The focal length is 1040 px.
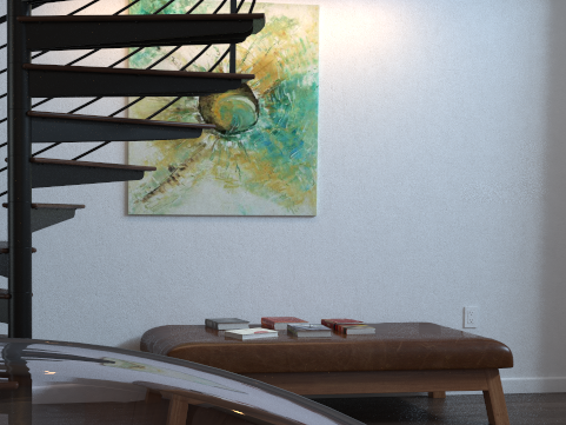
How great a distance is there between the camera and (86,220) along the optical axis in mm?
5741

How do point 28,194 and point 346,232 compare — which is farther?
point 346,232

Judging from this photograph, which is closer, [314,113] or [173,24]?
[173,24]

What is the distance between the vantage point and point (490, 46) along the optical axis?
6.36 m

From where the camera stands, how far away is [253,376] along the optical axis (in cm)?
511

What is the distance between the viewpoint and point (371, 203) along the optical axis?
6170mm

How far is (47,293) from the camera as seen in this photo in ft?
18.6

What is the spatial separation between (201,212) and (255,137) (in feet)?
1.74

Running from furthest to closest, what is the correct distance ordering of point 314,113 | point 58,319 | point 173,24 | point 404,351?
1. point 314,113
2. point 58,319
3. point 404,351
4. point 173,24

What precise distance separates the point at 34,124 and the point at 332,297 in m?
2.44

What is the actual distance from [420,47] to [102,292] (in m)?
2.33

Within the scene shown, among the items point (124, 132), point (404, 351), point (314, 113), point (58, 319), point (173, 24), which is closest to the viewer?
point (173, 24)

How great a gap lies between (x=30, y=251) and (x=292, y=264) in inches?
84.5

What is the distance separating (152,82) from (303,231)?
6.26 feet

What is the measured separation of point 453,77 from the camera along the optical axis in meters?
6.30

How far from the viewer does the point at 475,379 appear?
213 inches

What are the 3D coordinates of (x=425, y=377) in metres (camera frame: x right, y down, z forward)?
(0.72, 0.84, 5.34)

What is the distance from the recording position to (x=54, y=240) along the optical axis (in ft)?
18.7

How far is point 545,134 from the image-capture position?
6450 millimetres

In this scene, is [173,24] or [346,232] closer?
[173,24]

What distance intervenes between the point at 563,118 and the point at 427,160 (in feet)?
2.93

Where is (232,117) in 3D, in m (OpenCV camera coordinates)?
(-0.29, -0.54, 5.94)

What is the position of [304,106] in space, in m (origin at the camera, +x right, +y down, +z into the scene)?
(0.12, -0.60, 6.05)
